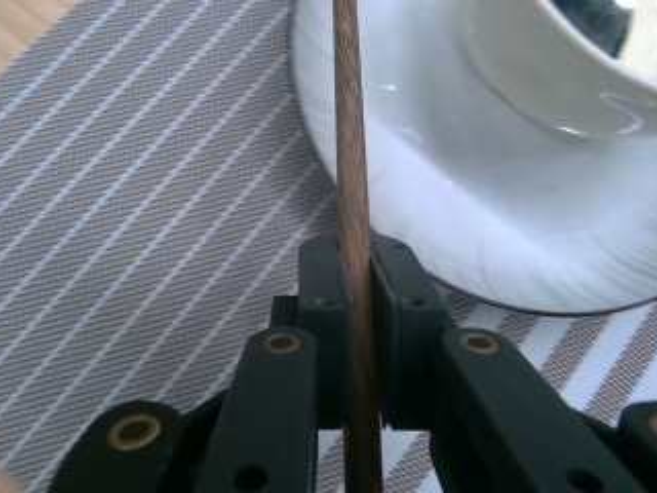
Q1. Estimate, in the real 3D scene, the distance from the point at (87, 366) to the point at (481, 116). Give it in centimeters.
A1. 17.5 cm

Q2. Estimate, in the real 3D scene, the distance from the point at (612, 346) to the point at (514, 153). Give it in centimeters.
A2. 8.5 cm

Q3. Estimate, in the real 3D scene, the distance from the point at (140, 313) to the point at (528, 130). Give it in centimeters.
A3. 16.4 cm

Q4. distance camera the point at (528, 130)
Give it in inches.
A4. 7.0 in

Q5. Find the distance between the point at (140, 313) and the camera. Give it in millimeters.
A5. 159 mm

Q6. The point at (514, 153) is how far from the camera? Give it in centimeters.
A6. 17.6 cm

